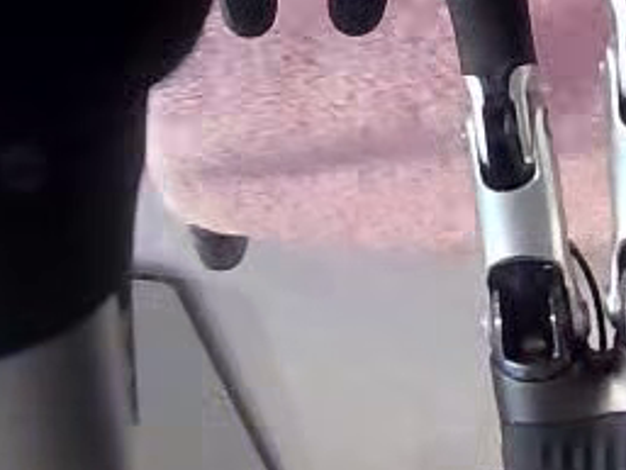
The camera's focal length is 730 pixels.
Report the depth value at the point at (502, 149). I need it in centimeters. approximately 14.3 centimeters
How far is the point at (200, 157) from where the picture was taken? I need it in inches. approximately 11.6 inches
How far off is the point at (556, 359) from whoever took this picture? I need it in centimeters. approximately 14.2 centimeters
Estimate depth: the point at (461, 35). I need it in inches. approximately 5.5 inches
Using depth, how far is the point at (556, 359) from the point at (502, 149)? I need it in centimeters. approximately 4.0 centimeters
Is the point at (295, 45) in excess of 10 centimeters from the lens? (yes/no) yes
